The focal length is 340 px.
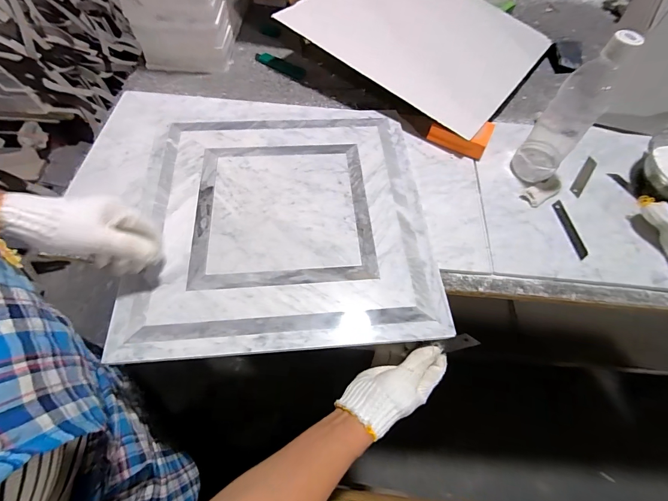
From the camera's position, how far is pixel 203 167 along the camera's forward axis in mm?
519

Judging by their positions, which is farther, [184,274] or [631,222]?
[631,222]

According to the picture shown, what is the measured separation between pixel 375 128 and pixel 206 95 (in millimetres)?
316

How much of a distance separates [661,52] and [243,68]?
71.6 centimetres

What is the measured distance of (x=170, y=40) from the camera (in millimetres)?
622

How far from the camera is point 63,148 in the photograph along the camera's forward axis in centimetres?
160.4

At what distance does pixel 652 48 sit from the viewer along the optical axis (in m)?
0.545

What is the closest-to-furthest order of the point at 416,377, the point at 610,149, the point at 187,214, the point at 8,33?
the point at 416,377
the point at 187,214
the point at 610,149
the point at 8,33

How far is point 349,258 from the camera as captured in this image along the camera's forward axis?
44.9 centimetres

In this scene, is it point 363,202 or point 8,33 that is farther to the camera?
point 8,33

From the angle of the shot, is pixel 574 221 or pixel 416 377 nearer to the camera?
pixel 416 377

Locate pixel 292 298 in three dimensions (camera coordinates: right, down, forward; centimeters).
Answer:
(-5.0, 5.9, 41.8)

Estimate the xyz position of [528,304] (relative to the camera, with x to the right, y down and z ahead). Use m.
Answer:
(0.657, 0.181, 1.152)

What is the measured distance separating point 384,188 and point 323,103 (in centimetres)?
23.1

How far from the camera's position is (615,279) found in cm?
47.5

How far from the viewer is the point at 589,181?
22.26 inches

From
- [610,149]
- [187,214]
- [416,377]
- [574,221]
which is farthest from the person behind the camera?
[610,149]

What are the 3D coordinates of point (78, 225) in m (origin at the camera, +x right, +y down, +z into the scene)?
(-0.251, -0.024, 0.335)

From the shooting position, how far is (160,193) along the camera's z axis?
1.614ft

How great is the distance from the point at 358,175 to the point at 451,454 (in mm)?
1006

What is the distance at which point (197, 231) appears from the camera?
458 mm

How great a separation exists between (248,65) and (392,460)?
113.3 cm

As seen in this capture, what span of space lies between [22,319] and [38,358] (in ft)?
0.085
